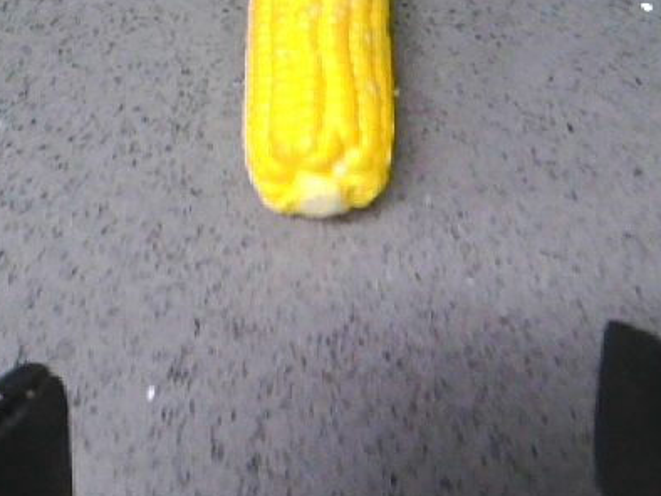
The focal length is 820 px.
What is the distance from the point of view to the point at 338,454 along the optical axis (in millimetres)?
254

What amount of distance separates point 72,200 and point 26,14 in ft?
0.263

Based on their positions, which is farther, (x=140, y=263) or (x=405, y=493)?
(x=140, y=263)

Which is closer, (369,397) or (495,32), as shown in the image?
(369,397)

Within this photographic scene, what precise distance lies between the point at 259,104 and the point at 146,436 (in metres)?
0.106

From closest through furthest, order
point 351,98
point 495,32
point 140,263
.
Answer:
point 351,98 → point 140,263 → point 495,32

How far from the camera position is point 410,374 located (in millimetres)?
262

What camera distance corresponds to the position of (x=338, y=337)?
0.872ft

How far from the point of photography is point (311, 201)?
0.250 metres

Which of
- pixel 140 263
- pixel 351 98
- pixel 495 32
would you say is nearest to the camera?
pixel 351 98

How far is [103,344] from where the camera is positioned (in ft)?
0.862

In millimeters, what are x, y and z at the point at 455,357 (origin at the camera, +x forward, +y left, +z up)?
(265, -39, -35)

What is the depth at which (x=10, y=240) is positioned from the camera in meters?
0.274

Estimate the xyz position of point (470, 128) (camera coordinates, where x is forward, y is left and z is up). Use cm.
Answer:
(29.3, -5.0, 4.3)

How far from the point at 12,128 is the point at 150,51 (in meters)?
0.056

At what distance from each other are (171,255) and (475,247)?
101mm

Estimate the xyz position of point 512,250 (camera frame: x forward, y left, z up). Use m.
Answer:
(0.277, -0.061, -0.001)

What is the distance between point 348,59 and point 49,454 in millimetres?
165

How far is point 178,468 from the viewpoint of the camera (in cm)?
25.1

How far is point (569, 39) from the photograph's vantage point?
30.7 centimetres

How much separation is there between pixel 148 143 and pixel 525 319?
14.1 cm

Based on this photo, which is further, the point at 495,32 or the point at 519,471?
the point at 495,32

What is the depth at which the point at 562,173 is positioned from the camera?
288 millimetres
